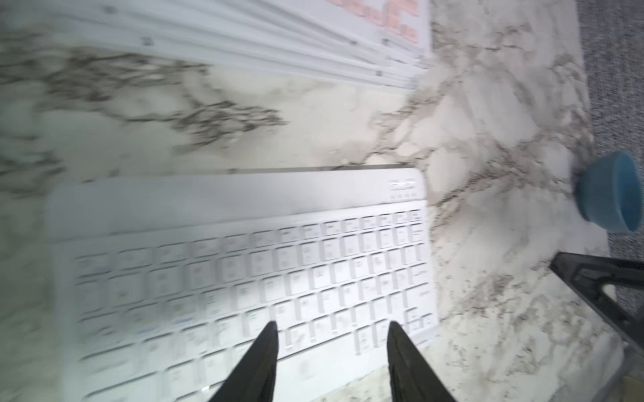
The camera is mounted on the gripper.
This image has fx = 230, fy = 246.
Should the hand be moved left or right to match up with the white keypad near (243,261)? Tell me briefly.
Looks like left.
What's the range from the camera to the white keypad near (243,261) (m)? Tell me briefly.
Around 0.14 metres.
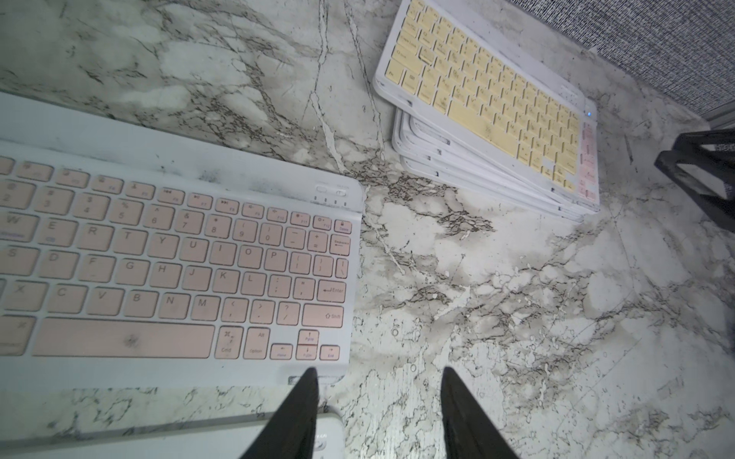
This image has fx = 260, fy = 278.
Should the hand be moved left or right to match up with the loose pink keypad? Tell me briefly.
Looks like left.
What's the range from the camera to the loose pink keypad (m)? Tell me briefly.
Around 0.16 metres.
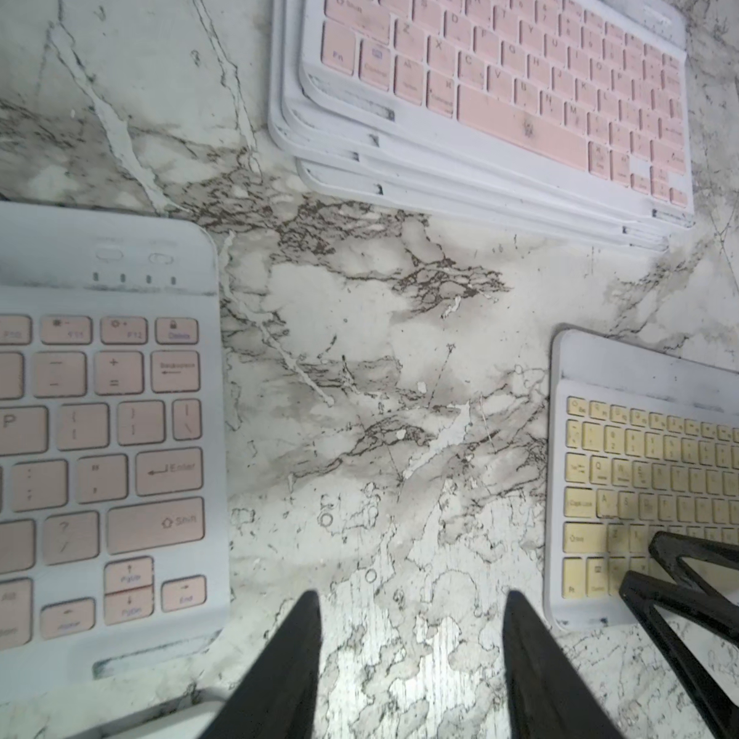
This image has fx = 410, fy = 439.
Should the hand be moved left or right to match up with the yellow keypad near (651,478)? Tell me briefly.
Looks like right.
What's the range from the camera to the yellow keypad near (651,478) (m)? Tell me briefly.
Around 0.25 metres.
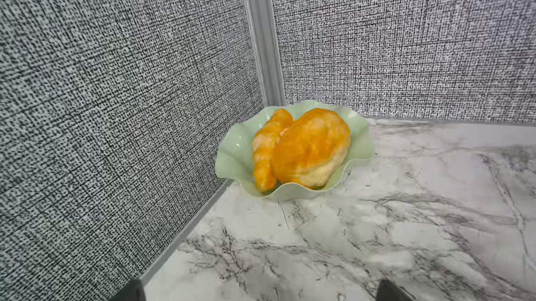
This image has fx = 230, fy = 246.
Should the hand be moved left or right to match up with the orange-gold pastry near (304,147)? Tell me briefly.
Looks like right.
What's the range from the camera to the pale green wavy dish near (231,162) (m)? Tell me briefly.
Around 0.34 metres.
